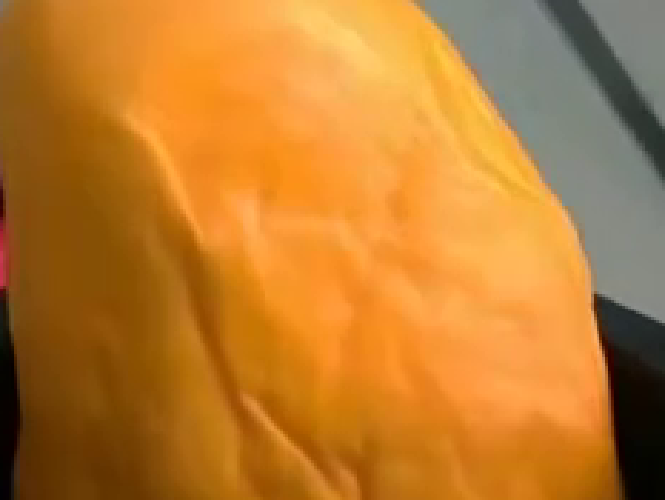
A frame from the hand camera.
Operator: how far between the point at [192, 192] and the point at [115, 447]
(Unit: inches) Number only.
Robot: 0.8
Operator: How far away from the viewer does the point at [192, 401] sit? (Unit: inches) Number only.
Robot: 2.7
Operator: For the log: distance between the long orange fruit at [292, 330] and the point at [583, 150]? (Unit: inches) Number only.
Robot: 64.5
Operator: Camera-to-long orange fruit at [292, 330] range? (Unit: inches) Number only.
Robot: 2.7
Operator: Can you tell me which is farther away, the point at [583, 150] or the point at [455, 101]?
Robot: point at [583, 150]
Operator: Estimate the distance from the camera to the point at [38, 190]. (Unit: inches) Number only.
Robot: 2.9
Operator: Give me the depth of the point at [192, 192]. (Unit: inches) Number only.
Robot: 2.8
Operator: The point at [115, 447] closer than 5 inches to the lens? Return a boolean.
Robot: true
